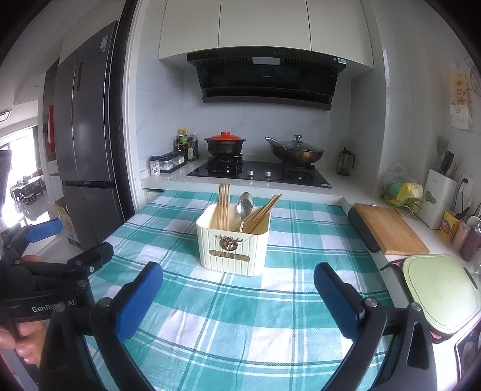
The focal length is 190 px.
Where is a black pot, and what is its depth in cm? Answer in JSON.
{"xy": [219, 146], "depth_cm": 101.2}
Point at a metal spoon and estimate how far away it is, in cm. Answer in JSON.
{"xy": [244, 204], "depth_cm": 47.5}
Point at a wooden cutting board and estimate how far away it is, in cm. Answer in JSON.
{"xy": [379, 220], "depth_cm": 51.2}
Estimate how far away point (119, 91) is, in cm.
64.6
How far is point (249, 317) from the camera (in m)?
0.33
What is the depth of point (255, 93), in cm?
105.4
